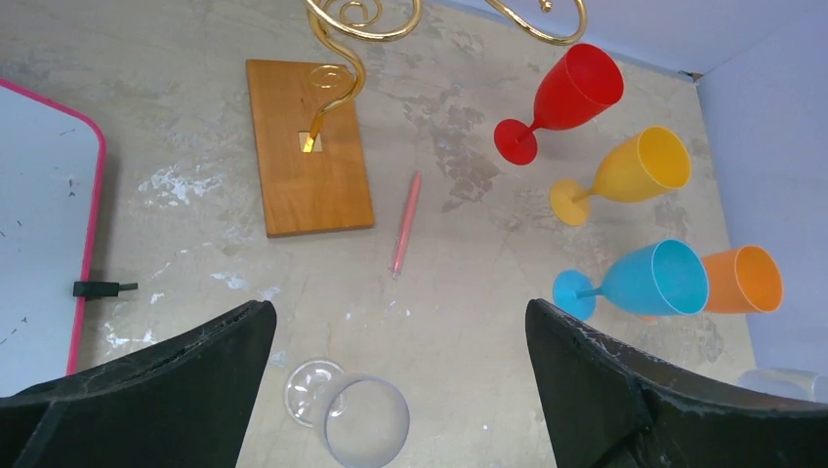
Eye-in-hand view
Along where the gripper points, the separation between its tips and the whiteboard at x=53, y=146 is 21.5 centimeters.
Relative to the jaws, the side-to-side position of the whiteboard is 30.5 centimeters left.
